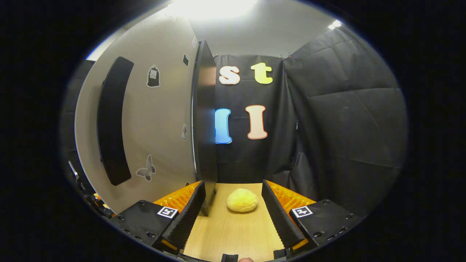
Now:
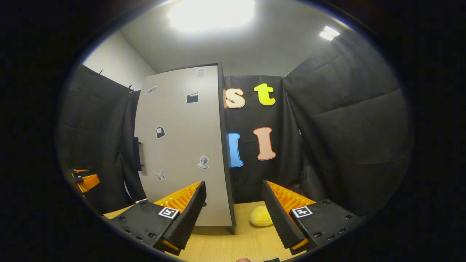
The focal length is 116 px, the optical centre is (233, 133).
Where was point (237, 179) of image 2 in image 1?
[224, 156]
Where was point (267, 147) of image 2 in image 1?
[258, 126]
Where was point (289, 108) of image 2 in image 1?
[287, 88]
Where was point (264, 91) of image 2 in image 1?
[261, 70]
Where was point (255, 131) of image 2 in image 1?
[247, 108]
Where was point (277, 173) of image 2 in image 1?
[267, 155]
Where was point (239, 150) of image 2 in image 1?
[229, 126]
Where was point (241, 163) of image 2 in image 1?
[229, 140]
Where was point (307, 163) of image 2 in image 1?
[300, 149]
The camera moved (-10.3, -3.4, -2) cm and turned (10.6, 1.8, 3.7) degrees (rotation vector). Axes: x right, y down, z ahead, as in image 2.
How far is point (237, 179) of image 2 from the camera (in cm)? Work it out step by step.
Match in image 1: (224, 156)
Lens distortion: too large to triangulate
Estimated depth ≈ 83.1 cm
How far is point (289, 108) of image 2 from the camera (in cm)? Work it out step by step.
Match in image 1: (287, 88)
Lens distortion: too large to triangulate
Estimated depth ≈ 93.4 cm
